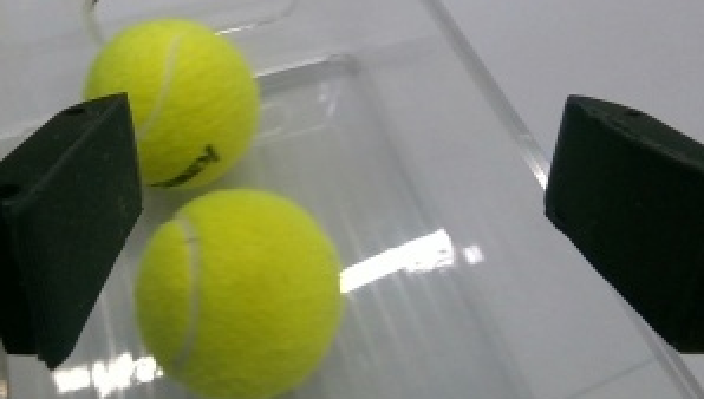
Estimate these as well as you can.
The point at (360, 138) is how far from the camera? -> 0.242 metres
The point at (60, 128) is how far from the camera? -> 0.079 metres
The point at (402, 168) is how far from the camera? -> 0.238 metres
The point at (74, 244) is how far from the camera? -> 0.074 metres
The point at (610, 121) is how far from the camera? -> 0.087 metres
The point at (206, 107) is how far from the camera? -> 0.173 metres
